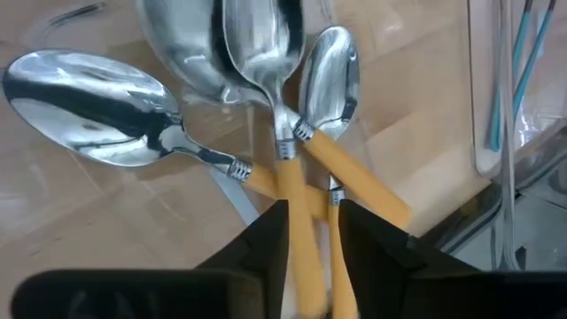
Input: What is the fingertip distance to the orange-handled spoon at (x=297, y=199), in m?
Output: 0.041m
